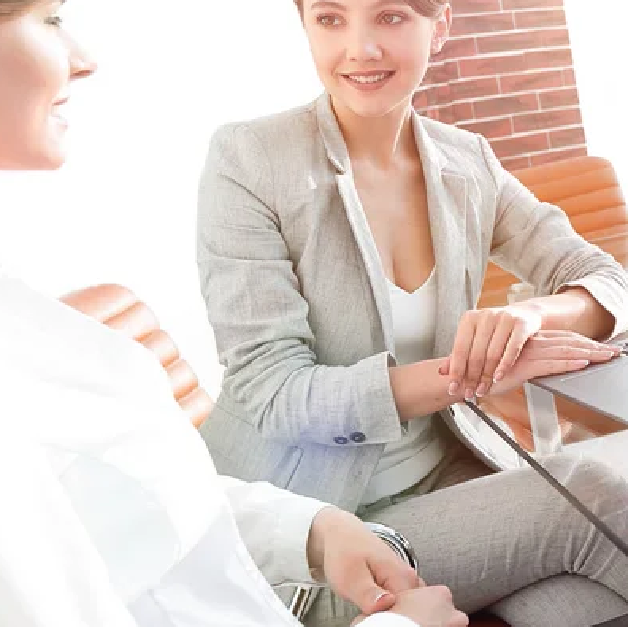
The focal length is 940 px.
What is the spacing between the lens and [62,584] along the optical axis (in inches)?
21.5

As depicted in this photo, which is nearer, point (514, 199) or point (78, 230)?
point (514, 199)

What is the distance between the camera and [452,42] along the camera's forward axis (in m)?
3.77

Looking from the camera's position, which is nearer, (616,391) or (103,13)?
(616,391)

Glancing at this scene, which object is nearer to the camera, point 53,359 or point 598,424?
point 53,359

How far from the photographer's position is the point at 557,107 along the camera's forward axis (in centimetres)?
396

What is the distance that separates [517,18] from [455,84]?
40cm

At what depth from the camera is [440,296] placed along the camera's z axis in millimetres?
1507

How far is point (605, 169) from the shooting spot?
276 centimetres

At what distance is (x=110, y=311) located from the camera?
1838 millimetres

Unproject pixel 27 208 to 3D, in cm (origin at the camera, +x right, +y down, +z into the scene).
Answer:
(-120, -44, 398)

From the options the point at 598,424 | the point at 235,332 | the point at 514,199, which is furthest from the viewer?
the point at 514,199

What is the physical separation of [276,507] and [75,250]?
326 cm

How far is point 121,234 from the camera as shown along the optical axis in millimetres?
4169

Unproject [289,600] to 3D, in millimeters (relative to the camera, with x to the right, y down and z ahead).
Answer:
(-26, 310, 1021)

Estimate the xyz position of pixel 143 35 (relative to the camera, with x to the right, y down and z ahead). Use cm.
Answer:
(-75, -122, 413)

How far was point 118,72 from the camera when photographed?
4.10 meters

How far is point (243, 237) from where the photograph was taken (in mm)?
1439

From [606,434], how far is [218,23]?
3.56m

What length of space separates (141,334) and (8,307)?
1.17 m

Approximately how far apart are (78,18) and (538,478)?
3.39 meters

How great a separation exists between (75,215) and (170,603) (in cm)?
350

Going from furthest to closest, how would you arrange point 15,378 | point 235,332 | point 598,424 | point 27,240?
point 27,240 > point 235,332 > point 598,424 > point 15,378
